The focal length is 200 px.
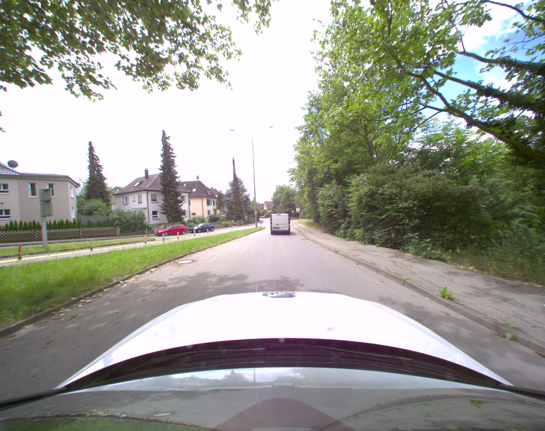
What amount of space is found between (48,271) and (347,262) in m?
8.19

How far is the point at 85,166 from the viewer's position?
1344 inches

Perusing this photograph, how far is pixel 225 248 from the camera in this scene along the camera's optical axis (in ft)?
33.5

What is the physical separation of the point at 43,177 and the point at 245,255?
31.9 metres

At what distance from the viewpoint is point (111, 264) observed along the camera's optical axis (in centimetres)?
595

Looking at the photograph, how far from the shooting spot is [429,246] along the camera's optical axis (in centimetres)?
696

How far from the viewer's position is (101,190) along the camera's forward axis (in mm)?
34332

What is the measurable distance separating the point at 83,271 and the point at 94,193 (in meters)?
39.0

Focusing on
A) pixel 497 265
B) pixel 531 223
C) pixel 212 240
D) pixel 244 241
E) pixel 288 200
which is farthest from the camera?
pixel 288 200

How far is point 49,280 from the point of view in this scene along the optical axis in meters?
4.48

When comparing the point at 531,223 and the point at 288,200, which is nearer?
the point at 531,223

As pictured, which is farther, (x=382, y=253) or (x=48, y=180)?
(x=48, y=180)

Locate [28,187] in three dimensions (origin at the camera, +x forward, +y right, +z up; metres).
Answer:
(23.84, -29.02, 3.08)

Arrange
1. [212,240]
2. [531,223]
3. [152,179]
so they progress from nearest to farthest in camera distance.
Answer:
[531,223] → [212,240] → [152,179]

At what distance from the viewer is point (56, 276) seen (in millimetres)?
4801

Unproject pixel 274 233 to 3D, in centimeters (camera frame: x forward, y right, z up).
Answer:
(1844, -17, -167)

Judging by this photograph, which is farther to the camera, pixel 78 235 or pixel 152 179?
pixel 152 179

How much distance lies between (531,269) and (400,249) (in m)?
3.71

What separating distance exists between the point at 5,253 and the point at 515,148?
23123 millimetres

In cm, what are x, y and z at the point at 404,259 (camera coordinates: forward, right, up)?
(620, 391, -134)

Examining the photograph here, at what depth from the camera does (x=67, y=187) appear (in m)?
25.9

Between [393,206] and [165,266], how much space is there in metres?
8.69

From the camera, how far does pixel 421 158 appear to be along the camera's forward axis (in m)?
9.85
